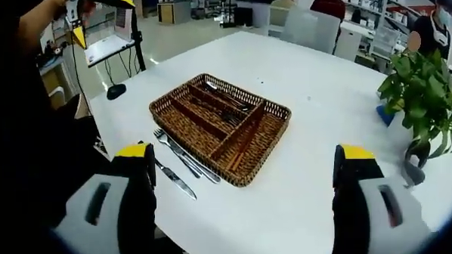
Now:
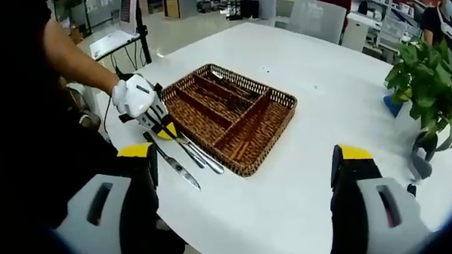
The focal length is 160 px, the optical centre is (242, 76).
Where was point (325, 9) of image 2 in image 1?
[319, 19]
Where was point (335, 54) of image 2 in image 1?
[329, 65]
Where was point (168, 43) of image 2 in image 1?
[162, 49]
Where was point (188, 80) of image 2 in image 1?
[183, 90]
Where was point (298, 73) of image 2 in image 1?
[292, 84]
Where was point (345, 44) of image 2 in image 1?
[338, 54]
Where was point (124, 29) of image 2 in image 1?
[119, 34]
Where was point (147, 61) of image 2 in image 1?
[141, 68]
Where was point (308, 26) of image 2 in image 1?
[301, 35]
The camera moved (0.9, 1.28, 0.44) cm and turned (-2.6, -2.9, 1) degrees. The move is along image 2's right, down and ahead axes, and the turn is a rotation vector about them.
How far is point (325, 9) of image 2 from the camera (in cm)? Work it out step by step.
Match in image 1: (319, 19)
Lens distortion: too large to triangulate
Depth by eye: about 101.2 cm
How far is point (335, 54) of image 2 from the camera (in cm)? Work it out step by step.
Match in image 1: (329, 65)
Lens distortion: too large to triangulate
Depth by eye: about 82.1 cm
